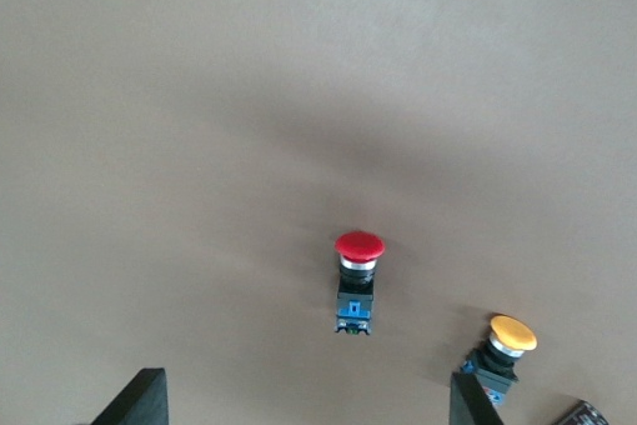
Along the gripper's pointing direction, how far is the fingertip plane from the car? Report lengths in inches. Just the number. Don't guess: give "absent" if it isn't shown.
absent

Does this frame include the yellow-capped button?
yes

